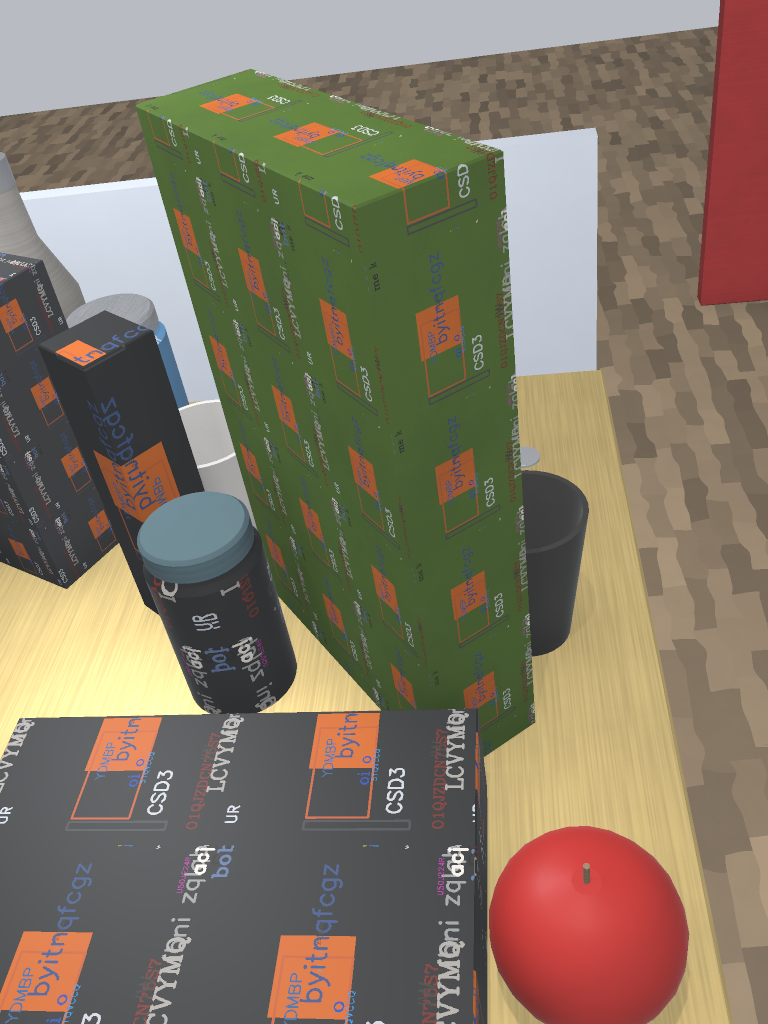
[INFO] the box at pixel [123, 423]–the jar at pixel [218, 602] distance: 0.106 m.
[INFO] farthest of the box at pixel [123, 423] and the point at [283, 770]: The box at pixel [123, 423].
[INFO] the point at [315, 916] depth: 0.361 m.
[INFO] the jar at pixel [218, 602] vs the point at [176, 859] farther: The jar at pixel [218, 602].
